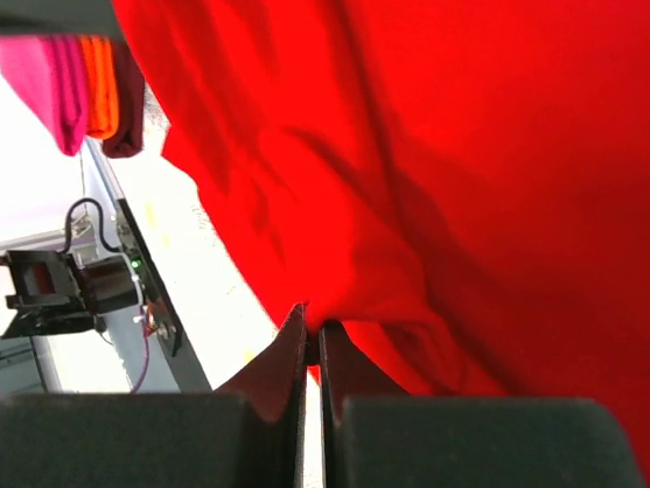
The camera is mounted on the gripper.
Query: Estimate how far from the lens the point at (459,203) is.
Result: about 5.6 inches
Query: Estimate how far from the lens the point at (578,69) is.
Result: about 4.2 inches
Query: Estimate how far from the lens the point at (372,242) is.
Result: about 5.8 inches
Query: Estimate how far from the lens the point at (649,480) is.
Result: about 4.5 inches
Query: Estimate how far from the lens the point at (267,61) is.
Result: about 6.6 inches
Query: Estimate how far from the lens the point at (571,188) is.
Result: about 4.5 inches
